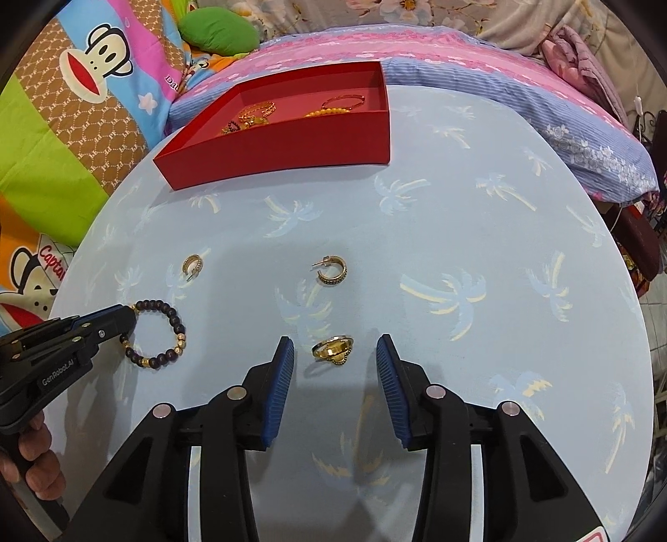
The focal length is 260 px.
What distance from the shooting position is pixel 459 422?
0.198 ft

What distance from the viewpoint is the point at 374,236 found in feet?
0.540

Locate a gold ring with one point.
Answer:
[334,349]

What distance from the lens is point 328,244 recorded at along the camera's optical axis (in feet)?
0.545

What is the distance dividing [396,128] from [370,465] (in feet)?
0.947

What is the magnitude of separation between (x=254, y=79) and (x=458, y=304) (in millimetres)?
440

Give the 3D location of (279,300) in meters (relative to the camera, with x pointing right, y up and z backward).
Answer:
(-0.032, -0.012, -0.151)

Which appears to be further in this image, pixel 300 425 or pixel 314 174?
pixel 314 174

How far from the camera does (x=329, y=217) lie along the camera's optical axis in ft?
0.586

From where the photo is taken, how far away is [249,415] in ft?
0.232

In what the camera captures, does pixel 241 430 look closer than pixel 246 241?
Yes

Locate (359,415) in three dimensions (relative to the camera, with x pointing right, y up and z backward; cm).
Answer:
(1.2, -6.4, -11.2)

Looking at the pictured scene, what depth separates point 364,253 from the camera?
159 mm

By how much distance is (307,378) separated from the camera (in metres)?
0.125

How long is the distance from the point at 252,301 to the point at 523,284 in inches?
6.68

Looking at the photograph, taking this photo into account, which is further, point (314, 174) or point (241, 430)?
point (314, 174)

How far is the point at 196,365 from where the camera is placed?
136 millimetres

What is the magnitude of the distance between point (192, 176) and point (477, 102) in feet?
1.304

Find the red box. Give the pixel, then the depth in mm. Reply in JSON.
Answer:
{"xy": [284, 142], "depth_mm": 191}
